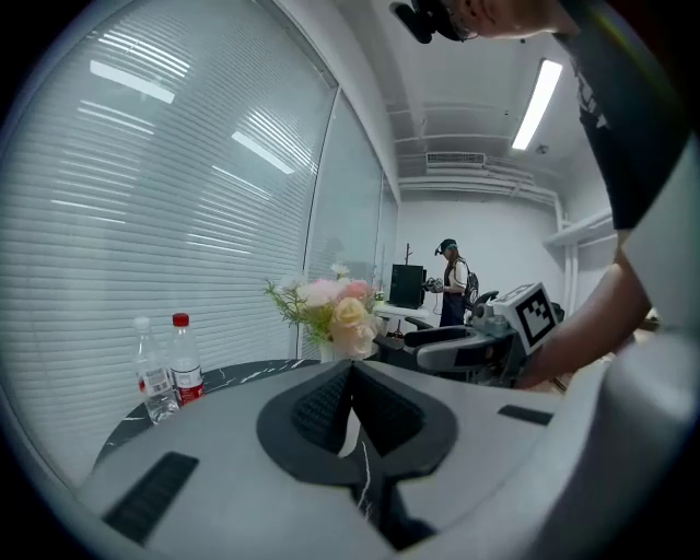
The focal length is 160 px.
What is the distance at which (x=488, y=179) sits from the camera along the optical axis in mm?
1918

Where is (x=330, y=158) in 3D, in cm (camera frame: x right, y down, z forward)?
(-11.6, -73.3, 85.7)

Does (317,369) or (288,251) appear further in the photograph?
(288,251)

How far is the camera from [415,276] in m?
1.735

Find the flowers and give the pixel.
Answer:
(331, 313)

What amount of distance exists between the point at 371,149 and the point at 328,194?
3.318 feet

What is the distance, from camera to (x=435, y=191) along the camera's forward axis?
2682mm

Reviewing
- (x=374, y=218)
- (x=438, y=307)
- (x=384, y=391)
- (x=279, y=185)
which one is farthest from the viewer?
(x=438, y=307)

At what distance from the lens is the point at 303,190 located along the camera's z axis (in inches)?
28.14

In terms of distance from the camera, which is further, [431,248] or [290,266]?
[431,248]

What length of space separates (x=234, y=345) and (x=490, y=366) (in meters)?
0.697

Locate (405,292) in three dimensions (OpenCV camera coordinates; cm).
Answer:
(60.9, 14.2, 177.2)

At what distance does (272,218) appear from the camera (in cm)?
60.3

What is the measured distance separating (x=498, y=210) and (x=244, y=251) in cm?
368.2

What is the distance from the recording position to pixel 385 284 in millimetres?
2323

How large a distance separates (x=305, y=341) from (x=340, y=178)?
102.5cm

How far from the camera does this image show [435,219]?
267.5cm

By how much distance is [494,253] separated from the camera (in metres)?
2.291
